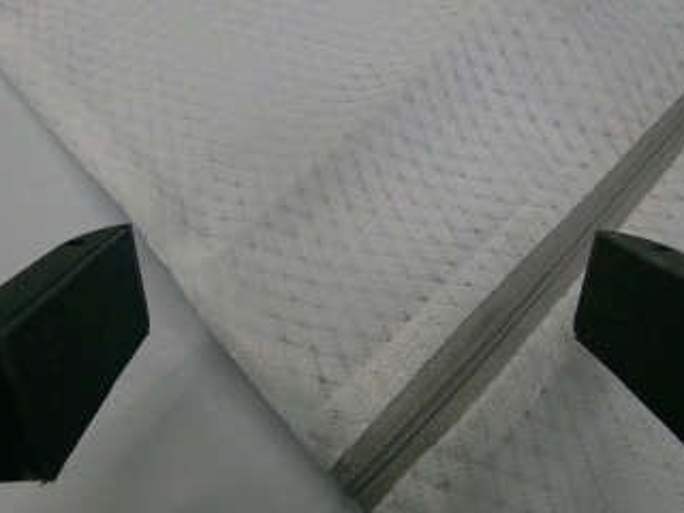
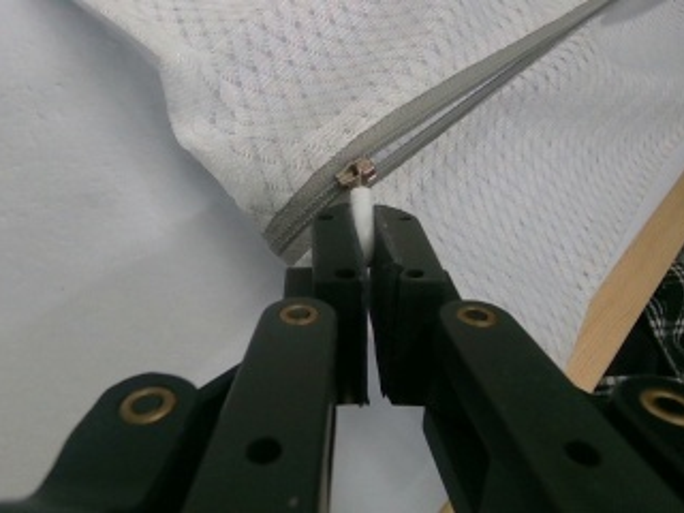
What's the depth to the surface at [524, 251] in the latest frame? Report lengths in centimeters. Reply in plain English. I'd estimate 18.6 cm.
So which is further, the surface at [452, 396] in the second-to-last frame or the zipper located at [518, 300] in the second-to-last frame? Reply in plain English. That would be the zipper located at [518, 300] in the second-to-last frame.
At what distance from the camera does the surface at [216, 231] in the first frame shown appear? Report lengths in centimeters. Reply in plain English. Close to 13.4 cm.
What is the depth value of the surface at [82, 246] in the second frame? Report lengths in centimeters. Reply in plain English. I'd say 11.9 cm.
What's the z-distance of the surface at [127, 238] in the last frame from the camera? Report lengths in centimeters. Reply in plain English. The surface at [127, 238] in the last frame sits about 12.4 cm away.
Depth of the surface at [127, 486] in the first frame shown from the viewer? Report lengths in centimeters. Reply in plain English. Maybe 10.8 cm.
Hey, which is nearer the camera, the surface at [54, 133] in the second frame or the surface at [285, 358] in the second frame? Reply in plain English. The surface at [285, 358] in the second frame, I think.
